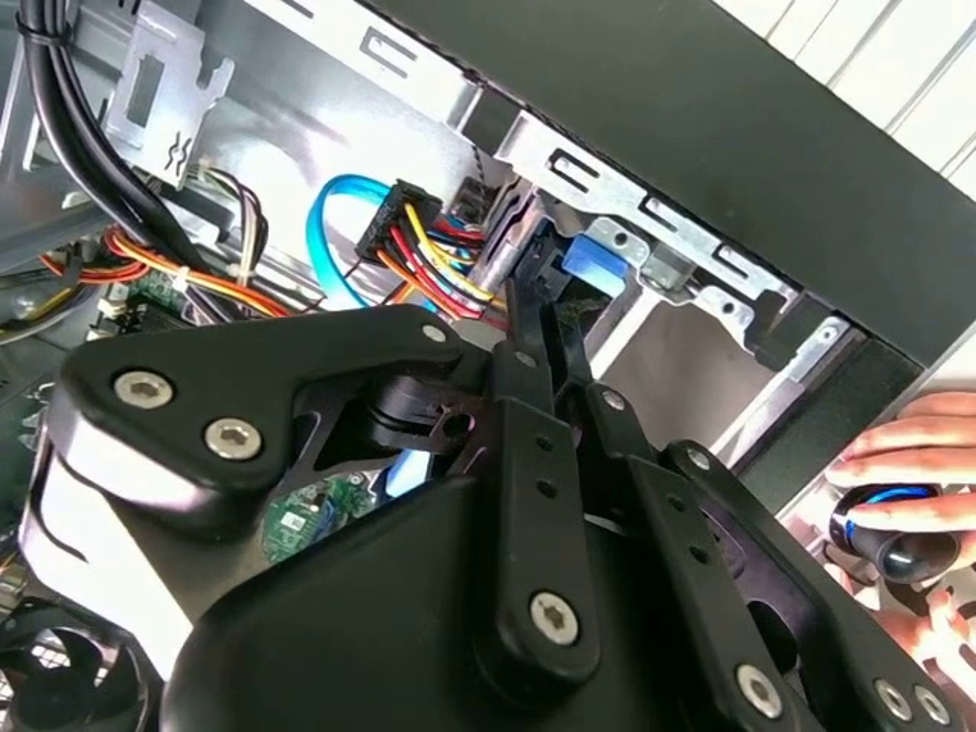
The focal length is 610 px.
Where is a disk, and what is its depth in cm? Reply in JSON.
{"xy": [590, 270], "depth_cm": 15.5}
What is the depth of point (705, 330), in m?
0.244
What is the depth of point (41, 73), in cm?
16.1
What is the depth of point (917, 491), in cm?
34.5
